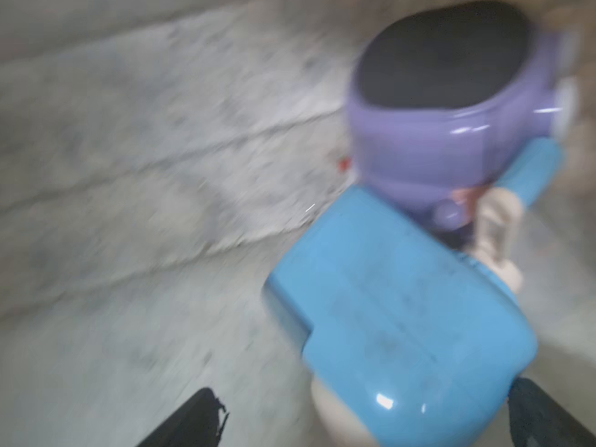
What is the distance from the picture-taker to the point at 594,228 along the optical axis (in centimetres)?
14.0

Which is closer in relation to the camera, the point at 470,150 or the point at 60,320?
the point at 470,150

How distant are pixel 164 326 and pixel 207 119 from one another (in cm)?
11.4

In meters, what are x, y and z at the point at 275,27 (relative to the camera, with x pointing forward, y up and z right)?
(0.146, 0.088, -0.010)

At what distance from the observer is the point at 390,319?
8.5 centimetres

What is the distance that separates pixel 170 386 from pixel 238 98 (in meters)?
0.146

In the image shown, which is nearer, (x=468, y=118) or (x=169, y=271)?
(x=468, y=118)

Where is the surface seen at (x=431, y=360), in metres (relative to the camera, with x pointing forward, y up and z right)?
(0.078, -0.034, 0.035)

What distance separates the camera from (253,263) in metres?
0.195

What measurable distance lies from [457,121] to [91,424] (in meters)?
0.219

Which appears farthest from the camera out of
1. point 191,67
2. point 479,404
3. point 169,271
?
point 169,271

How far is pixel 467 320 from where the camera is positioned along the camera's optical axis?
0.264 feet

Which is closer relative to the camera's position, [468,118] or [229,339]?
[468,118]

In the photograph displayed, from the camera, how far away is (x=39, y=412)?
0.613 ft

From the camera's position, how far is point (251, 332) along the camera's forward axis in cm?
17.2

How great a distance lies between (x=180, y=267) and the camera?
0.687ft

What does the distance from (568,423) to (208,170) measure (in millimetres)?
183

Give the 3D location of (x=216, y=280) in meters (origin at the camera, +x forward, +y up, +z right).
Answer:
(0.196, -0.032, -0.049)

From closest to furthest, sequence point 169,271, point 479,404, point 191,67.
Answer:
1. point 479,404
2. point 191,67
3. point 169,271

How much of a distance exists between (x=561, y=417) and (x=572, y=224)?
119mm

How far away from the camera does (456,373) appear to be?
7.7 centimetres

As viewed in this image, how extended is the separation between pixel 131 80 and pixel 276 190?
0.296 ft

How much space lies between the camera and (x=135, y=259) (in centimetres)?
21.9
